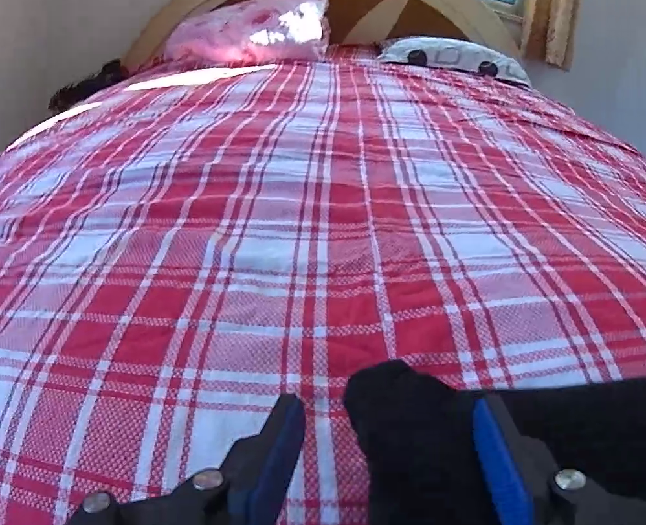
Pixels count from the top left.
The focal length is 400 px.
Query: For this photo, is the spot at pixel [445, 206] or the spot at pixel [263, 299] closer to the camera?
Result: The spot at pixel [263, 299].
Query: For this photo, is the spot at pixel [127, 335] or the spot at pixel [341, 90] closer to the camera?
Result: The spot at pixel [127, 335].
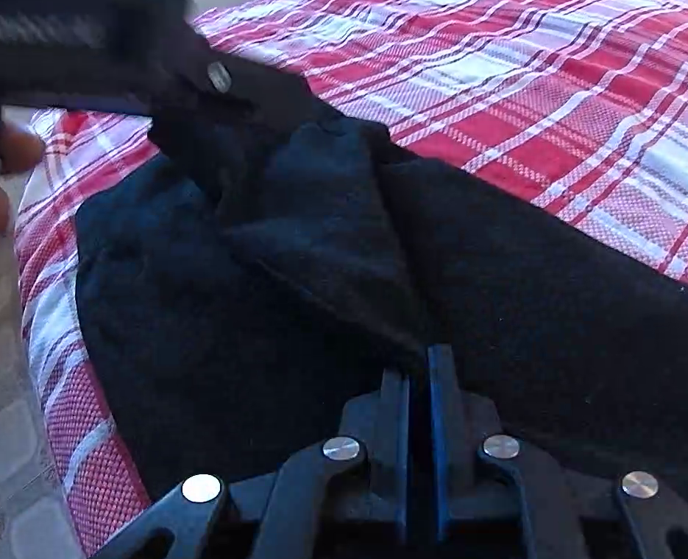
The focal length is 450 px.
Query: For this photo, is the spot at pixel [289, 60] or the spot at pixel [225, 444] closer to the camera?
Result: The spot at pixel [225, 444].
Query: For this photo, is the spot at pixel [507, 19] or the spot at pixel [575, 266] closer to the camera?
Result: The spot at pixel [575, 266].
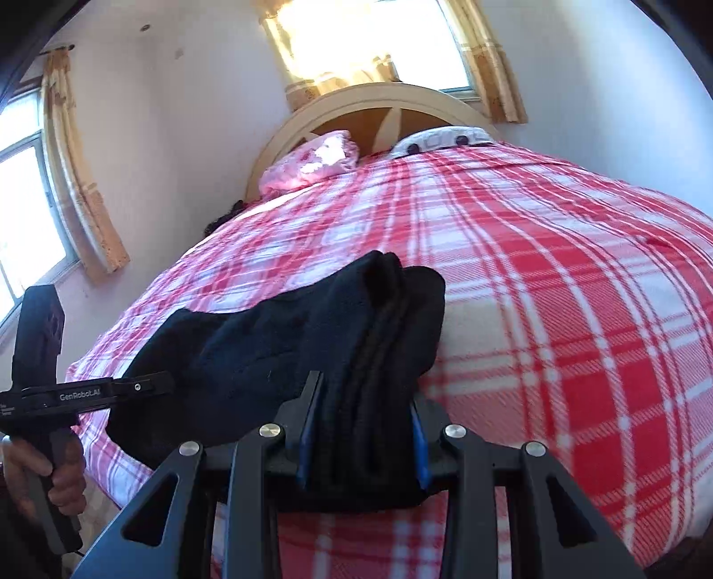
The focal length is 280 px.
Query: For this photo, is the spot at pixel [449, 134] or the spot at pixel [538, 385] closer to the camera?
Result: The spot at pixel [538, 385].
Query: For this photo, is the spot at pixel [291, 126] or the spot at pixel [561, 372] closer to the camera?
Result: The spot at pixel [561, 372].
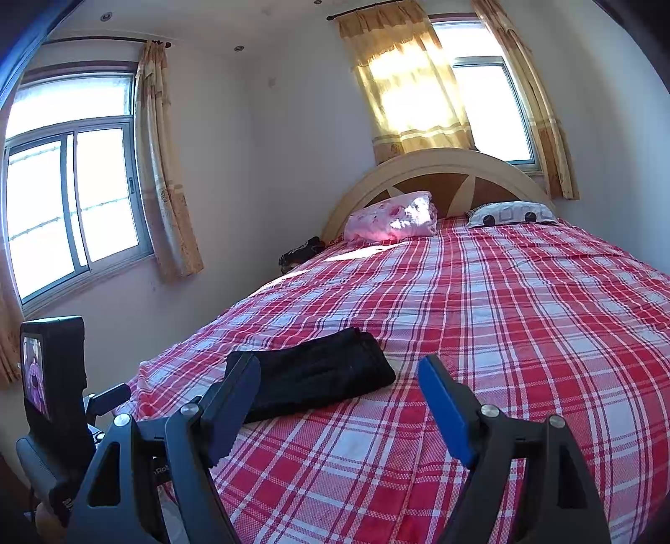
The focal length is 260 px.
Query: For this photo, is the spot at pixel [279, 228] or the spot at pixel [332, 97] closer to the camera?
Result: The spot at pixel [332, 97].
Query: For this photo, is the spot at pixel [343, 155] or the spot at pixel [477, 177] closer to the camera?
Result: The spot at pixel [477, 177].
